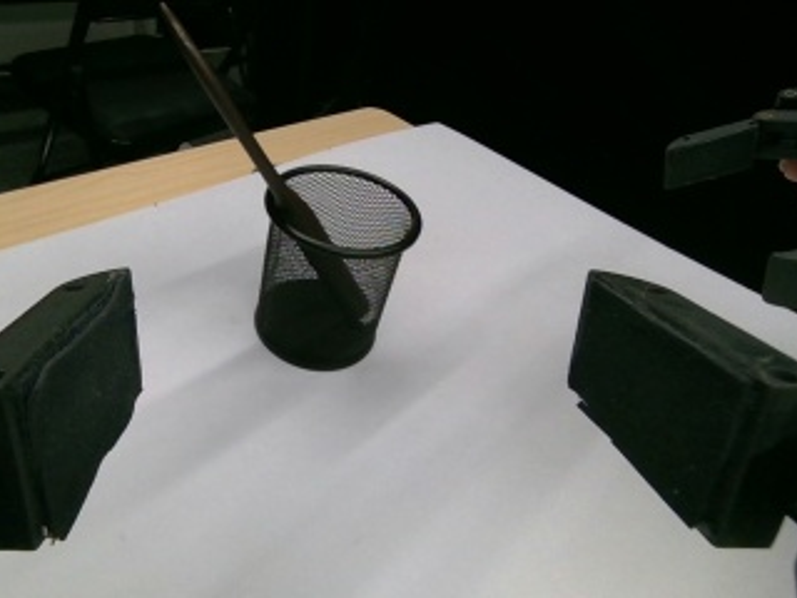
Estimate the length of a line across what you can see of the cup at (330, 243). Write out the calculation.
Real size ≈ 12.5 cm
Edge pixels: (283, 357), (360, 173)
Size in the image = √((360 - 283)² + (357 - 173)²) = 199 px
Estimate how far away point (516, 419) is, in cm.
34.4
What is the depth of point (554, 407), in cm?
35.8
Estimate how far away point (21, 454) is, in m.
0.066
